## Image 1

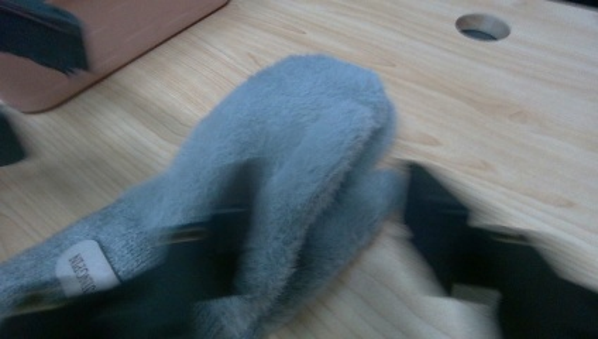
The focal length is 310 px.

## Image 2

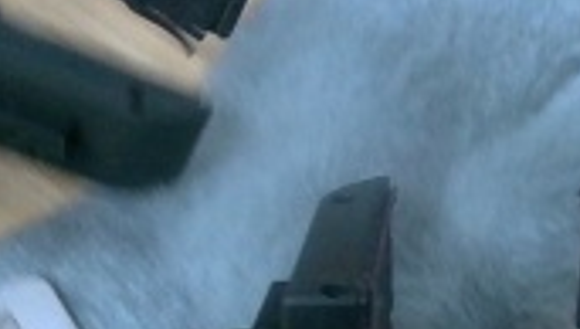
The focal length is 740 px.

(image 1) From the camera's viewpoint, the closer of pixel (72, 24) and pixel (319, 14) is pixel (72, 24).
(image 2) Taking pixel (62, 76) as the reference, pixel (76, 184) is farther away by ten centimetres.
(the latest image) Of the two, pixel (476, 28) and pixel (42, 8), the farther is pixel (42, 8).
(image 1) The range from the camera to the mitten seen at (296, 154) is twelve centimetres.
